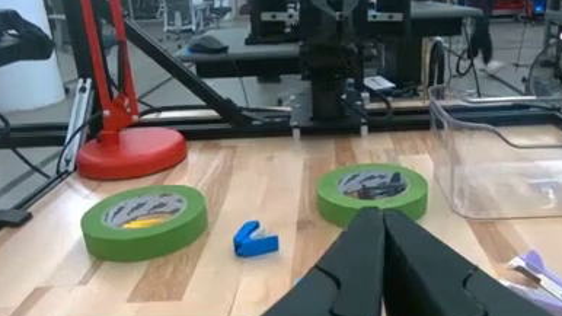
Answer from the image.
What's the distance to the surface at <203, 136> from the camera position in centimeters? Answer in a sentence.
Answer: From where the picture was taken, the surface at <203, 136> is about 78.8 cm away.
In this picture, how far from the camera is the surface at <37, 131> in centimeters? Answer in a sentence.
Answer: The depth of the surface at <37, 131> is 84.6 cm.
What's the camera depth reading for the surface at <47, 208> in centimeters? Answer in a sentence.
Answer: Looking through the camera, the surface at <47, 208> is about 59.0 cm away.
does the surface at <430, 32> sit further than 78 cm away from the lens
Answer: Yes.
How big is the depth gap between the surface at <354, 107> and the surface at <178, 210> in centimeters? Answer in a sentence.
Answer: Taking the surface at <178, 210> as the reference, the surface at <354, 107> is farther away by 28.2 cm.
